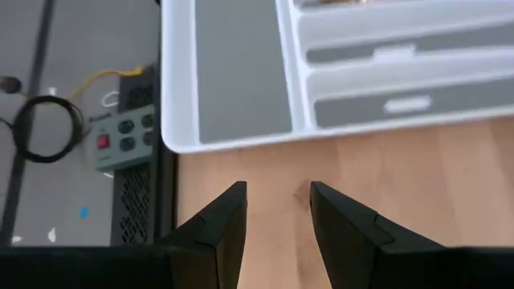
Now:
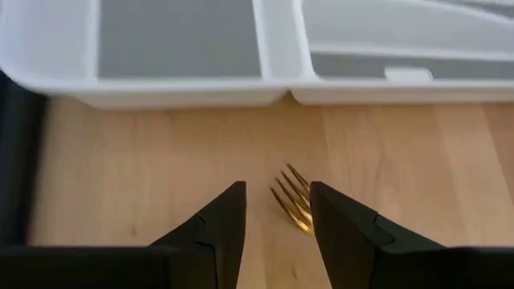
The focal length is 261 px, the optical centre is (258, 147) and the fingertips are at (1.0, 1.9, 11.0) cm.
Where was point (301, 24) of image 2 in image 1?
[305, 97]
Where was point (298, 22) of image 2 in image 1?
[302, 94]
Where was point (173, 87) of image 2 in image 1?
[237, 145]
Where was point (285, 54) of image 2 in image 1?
[300, 113]
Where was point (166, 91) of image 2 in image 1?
[233, 147]
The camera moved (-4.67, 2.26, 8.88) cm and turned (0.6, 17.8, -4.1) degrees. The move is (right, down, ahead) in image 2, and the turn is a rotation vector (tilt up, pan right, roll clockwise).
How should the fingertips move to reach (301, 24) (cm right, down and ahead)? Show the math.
Same point in image 1: (305, 97)
Lens distortion: small
Corrected for the turn = (305, 97) rotated by (-0.6, -17.8, 4.1) degrees = (227, 101)
Parallax in y = 101 − 24 = 77 px
Pixels from centre = 101 − 147 = -46 px
Depth = (focal length × move down − pixels from centre × move ahead) / parallax = (261 × 2.26 − (-46) × 8.88) / 77 = (589.86 − (-408.48)) / 77 = 998.34 / 77 = 13.0 cm
Right of the camera = (x − centre x) × depth / focal length = (301 − 258) × 13.0 / 261 = 2.1 cm
Down from the camera = (y − centre y) × depth / focal length = (24 − 147) × 13.0 / 261 = -6.1 cm
From the fingertips = (right, down, depth) − fingertips = (2.1, -6.1, 13.0) − (1.0, 1.9, 11.0) = (1.1, -8.0, 2.0) cm
Would the fingertips close on that exact spot? no
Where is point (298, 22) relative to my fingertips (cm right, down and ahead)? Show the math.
Same point in image 1: (302, 94)
Lens distortion: small
Corrected for the turn = (302, 94) rotated by (-0.6, -17.8, 4.1) degrees = (224, 98)
Parallax in y = 98 − 22 = 76 px
Pixels from centre = 98 − 147 = -49 px
Depth = (focal length × move down − pixels from centre × move ahead) / parallax = (261 × 2.26 − (-49) × 8.88) / 76 = (589.86 − (-435.12)) / 76 = 1024.98 / 76 = 13.5 cm
Right of the camera = (x − centre x) × depth / focal length = (298 − 258) × 13.5 / 261 = 2.1 cm
Down from the camera = (y − centre y) × depth / focal length = (22 − 147) × 13.5 / 261 = -6.5 cm
From the fingertips = (right, down, depth) − fingertips = (2.1, -6.5, 13.5) − (1.0, 1.9, 11.0) = (1.1, -8.4, 2.5) cm
Would the fingertips close on that exact spot? no
